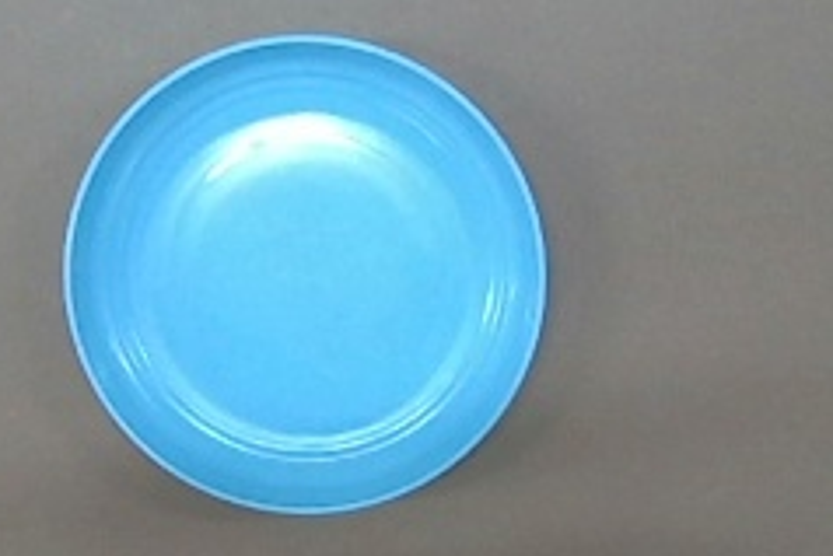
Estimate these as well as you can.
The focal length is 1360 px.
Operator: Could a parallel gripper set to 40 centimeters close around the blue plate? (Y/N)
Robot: Y
